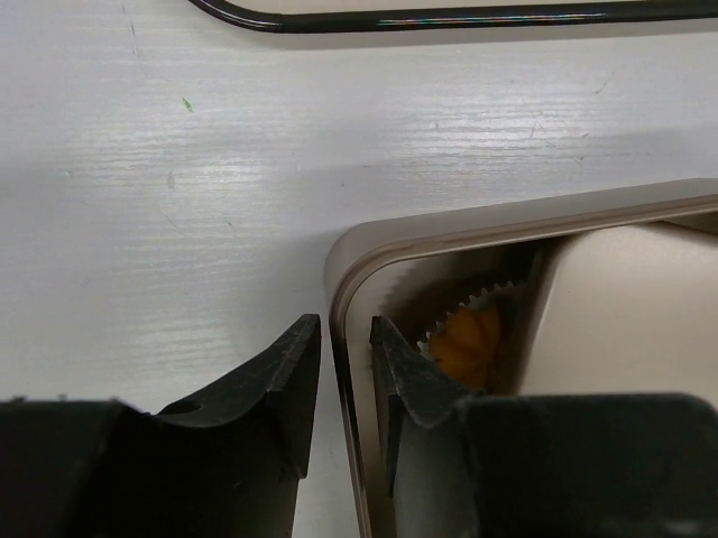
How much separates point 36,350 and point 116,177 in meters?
0.08

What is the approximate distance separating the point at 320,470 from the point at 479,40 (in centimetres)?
19.0

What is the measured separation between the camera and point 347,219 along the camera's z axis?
0.569 feet

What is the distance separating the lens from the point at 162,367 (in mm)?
179

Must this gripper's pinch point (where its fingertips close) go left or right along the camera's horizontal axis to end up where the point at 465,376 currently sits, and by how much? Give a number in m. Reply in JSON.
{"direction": "right", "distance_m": 0.044}

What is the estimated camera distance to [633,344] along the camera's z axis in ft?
0.45

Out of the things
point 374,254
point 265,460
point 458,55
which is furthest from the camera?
point 458,55

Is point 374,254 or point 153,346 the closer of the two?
point 374,254

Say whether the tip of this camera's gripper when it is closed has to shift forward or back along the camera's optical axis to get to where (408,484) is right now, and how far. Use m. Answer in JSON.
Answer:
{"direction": "back", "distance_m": 0.091}

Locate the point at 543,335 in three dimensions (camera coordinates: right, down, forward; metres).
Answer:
(0.056, 0.019, 0.136)

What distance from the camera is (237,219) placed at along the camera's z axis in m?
0.17

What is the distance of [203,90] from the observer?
0.516 feet

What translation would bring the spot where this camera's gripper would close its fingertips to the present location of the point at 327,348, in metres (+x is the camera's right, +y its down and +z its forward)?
(-0.009, 0.014, 0.035)

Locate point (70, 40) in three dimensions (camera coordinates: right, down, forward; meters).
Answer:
(-0.100, -0.081, 0.149)

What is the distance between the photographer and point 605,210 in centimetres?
13.7

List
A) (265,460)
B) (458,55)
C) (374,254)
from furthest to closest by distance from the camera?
(458,55)
(374,254)
(265,460)

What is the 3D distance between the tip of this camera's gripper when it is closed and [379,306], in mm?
25

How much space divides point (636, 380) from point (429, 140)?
0.11 metres

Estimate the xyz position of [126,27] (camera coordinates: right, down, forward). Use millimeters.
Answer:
(-82, -86, 150)

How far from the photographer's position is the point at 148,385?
0.589 ft

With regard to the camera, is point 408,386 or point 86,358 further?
point 86,358

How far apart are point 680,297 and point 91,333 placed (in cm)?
21.0

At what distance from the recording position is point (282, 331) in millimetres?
181

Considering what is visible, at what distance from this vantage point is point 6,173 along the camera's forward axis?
156mm

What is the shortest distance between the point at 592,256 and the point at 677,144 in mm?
93

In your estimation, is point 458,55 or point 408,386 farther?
point 458,55

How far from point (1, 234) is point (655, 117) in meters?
0.26
